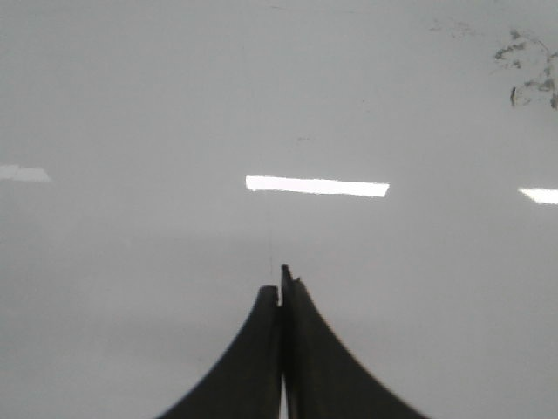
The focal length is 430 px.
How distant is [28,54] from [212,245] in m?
0.199

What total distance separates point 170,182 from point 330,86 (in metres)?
0.140

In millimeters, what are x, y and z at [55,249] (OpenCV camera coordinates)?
(-166, 37, 326)

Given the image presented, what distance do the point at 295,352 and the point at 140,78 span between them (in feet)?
0.949

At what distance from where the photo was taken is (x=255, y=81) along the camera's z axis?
1.061ft

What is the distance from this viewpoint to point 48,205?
326 millimetres

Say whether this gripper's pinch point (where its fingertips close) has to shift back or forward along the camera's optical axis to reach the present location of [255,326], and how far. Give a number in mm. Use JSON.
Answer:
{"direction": "back", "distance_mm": 27}

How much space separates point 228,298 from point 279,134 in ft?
0.424

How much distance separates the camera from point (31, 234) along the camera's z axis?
32.6cm

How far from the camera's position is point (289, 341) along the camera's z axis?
87mm

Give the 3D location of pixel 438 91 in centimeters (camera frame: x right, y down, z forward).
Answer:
(12.2, -8.1, 32.4)

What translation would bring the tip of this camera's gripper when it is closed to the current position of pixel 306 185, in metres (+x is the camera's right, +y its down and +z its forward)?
(0.020, -0.042, 0.207)

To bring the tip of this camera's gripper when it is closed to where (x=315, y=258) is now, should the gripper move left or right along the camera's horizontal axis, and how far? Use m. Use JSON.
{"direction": "right", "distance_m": 0.027}

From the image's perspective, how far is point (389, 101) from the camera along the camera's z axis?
0.323 meters

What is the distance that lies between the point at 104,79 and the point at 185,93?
0.201ft

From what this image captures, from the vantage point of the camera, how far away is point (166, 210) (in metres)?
0.325

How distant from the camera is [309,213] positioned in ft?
1.064

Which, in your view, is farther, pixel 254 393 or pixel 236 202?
pixel 236 202

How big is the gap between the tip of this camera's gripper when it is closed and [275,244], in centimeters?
20.9

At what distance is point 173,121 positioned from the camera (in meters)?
0.324

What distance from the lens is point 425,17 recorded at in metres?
0.325

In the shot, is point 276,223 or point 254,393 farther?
point 276,223

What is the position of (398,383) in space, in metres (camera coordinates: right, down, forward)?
(0.094, 0.141, 0.331)

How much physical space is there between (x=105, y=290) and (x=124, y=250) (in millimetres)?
33

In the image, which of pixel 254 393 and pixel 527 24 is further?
pixel 527 24
